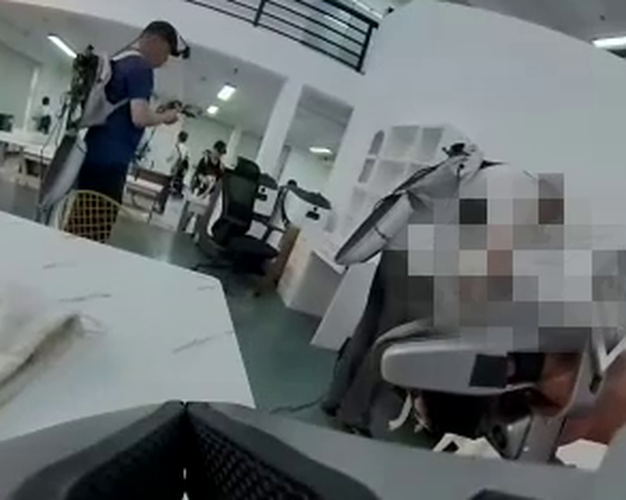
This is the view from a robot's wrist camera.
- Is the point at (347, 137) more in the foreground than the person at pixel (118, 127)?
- no
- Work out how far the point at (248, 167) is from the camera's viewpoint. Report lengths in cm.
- roughly 306.9 centimetres
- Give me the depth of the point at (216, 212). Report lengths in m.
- roughly 3.217 metres
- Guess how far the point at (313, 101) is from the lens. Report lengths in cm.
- roughly 452.9 centimetres
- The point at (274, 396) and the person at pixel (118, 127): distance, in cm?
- roughly 171.0 centimetres
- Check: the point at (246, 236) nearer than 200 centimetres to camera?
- no
